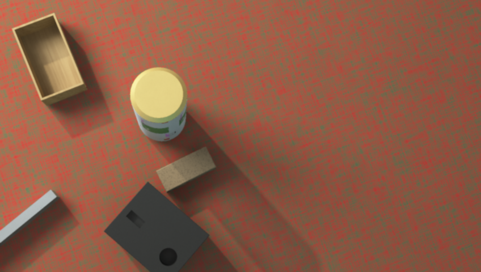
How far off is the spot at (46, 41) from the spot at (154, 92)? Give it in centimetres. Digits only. 20
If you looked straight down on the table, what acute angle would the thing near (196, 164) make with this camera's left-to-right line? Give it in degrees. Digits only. 28
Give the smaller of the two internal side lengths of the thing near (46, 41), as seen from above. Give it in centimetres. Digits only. 4
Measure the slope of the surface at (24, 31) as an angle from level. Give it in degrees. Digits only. 90
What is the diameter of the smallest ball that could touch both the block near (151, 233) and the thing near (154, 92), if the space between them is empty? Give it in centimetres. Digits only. 5
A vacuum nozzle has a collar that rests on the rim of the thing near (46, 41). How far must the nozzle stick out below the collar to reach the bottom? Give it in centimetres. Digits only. 3
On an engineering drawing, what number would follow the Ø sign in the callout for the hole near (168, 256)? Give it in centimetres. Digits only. 2
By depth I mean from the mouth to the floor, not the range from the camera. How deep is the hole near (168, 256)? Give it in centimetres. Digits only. 3
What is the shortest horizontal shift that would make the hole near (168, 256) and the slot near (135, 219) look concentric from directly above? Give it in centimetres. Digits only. 5
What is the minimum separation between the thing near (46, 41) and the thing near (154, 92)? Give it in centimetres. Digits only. 6
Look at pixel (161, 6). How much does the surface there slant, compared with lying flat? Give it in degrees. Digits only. 0
